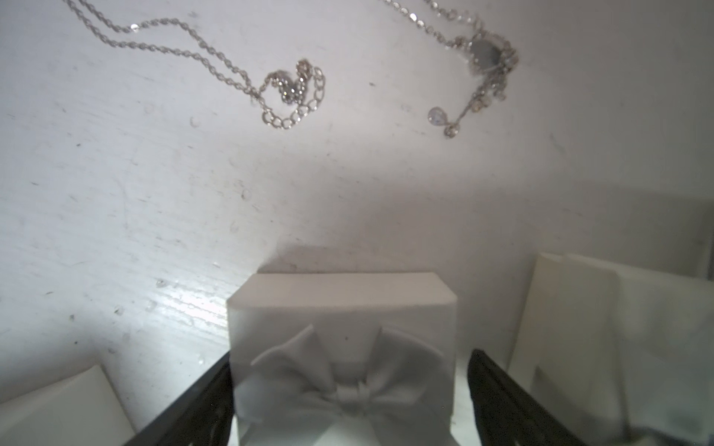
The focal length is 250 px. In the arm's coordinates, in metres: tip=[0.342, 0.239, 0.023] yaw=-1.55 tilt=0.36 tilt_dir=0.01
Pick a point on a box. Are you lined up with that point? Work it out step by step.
Box: pixel (343, 332)
Where the gripper would land: (356, 363)
Gap right in the image ≈ -0.005 m
Gap up in the image ≈ 0.019 m
Image right, in the arm's axes = (cos(yaw), sin(yaw)) = (cos(-1.55), sin(-1.55)) = (0.021, -1.000)
Image up, in the arm's axes = (-sin(yaw), cos(yaw)) = (1.000, 0.021)
Move = gap right * image right + gap up * image up = -0.005 * (0.021, -1.000) + 0.019 * (1.000, 0.021) = (0.019, 0.005) m
Goal = tip + move = (0.342, 0.239) + (0.019, 0.005) = (0.361, 0.244) m
Length of the move = sqrt(0.019^2 + 0.005^2) = 0.01965 m
Lined up (within 0.02 m)? 0.01965 < 0.02, so yes
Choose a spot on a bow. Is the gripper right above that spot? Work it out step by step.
Bow: pixel (348, 386)
Where the gripper would land: (356, 363)
Gap right in the image ≈ -0.003 m
Gap up in the image ≈ 0.004 m
Image right, in the arm's axes = (cos(yaw), sin(yaw)) = (cos(-1.55), sin(-1.55)) = (0.021, -1.000)
Image up, in the arm's axes = (-sin(yaw), cos(yaw)) = (1.000, 0.021)
Move = gap right * image right + gap up * image up = -0.003 * (0.021, -1.000) + 0.004 * (1.000, 0.021) = (0.004, 0.003) m
Goal = tip + move = (0.342, 0.239) + (0.004, 0.003) = (0.346, 0.242) m
Length of the move = sqrt(0.004^2 + 0.003^2) = 0.005 m
Lined up (within 0.02 m)? 0.005 < 0.02, so yes
